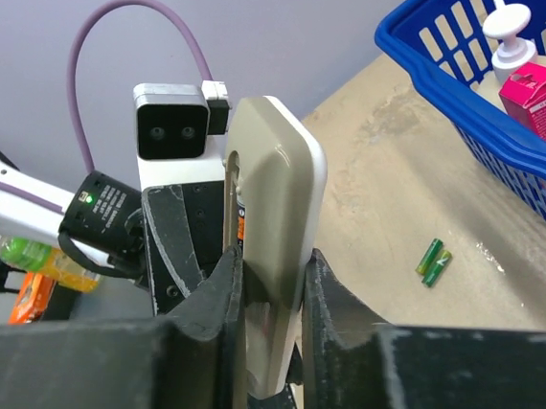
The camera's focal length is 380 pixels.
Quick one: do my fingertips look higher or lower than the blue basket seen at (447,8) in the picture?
The fingertips are lower in the picture.

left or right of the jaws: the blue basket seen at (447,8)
My answer: right.

